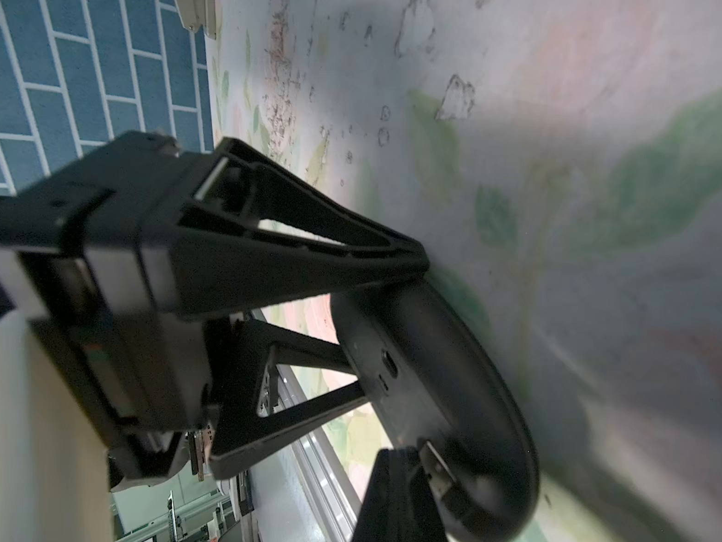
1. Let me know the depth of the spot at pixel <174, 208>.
79 millimeters.
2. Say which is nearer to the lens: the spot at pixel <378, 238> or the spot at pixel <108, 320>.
The spot at pixel <108, 320>.
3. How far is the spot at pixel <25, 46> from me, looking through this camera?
461 millimeters.
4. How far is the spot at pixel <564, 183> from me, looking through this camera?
74 millimeters.
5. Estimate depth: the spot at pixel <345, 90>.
160 millimeters.
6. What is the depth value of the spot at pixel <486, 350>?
100 millimeters.
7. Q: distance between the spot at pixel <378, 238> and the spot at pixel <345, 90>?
85 millimeters.
